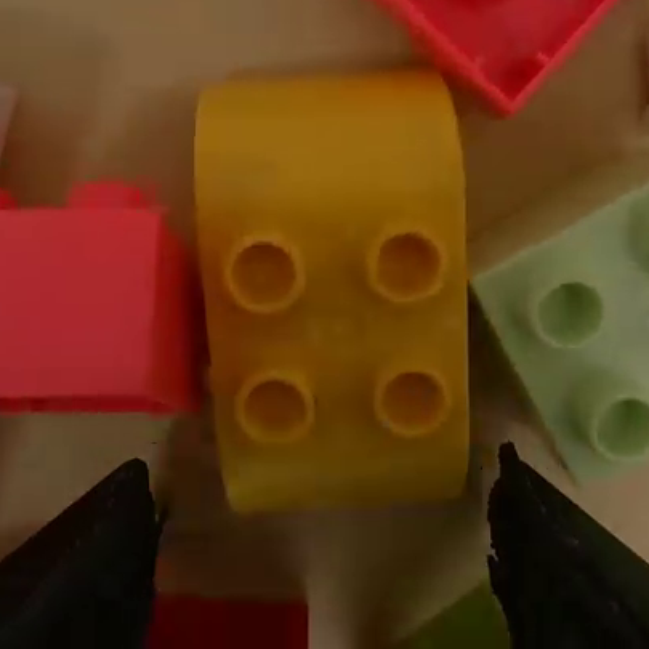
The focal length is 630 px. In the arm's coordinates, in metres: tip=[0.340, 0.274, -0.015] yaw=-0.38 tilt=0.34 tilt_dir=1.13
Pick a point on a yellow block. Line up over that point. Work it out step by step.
Yellow block: at (342, 297)
Spot straight below the gripper: (319, 497)
Error right in the picture ≈ 0.002 m
Error up in the picture ≈ 0.034 m
Picture right, in the arm's axes = (cos(yaw), sin(yaw)) = (cos(-0.38), sin(-0.38)) = (0.929, -0.371)
Picture up, in the arm's axes = (-sin(yaw), cos(yaw)) = (0.371, 0.929)
Move = error right × picture right + error up × picture up = 0.002 × (0.929, -0.371) + 0.034 × (0.371, 0.929) = (0.014, 0.031) m
Goal = tip + move = (0.340, 0.274) + (0.014, 0.031) = (0.354, 0.305) m
Length of the move = √(0.014² + 0.031²) = 0.034 m
Lined up already (within 0.02 m)? 0.034 ≥ 0.02, so no
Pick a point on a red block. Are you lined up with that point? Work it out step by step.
Red block: at (15, 310)
Spot straight below the gripper: (319, 497)
Error right in the picture ≈ -0.033 m
Error up in the picture ≈ 0.034 m
Picture right, in the arm's axes = (cos(yaw), sin(yaw)) = (cos(-0.38), sin(-0.38)) = (0.929, -0.371)
Picture up, in the arm's axes = (-sin(yaw), cos(yaw)) = (0.371, 0.929)
Move = error right × picture right + error up × picture up = -0.033 × (0.929, -0.371) + 0.034 × (0.371, 0.929) = (-0.018, 0.044) m
Goal = tip + move = (0.340, 0.274) + (-0.018, 0.044) = (0.322, 0.318) m
Length of the move = √((-0.018)² + 0.044²) = 0.048 m
Lined up (within 0.02 m)? 0.048 ≥ 0.02, so no
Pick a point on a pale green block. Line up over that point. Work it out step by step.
Pale green block: at (640, 313)
Spot straight below the gripper: (319, 497)
Error right in the picture ≈ 0.039 m
Error up in the picture ≈ 0.032 m
Picture right, in the arm's axes = (cos(yaw), sin(yaw)) = (cos(-0.38), sin(-0.38)) = (0.929, -0.371)
Picture up, in the arm's axes = (-sin(yaw), cos(yaw)) = (0.371, 0.929)
Move = error right × picture right + error up × picture up = 0.039 × (0.929, -0.371) + 0.032 × (0.371, 0.929) = (0.048, 0.015) m
Goal = tip + move = (0.340, 0.274) + (0.048, 0.015) = (0.388, 0.289) m
Length of the move = √(0.048² + 0.015²) = 0.050 m
Lined up already (within 0.02 m)? 0.050 ≥ 0.02, so no
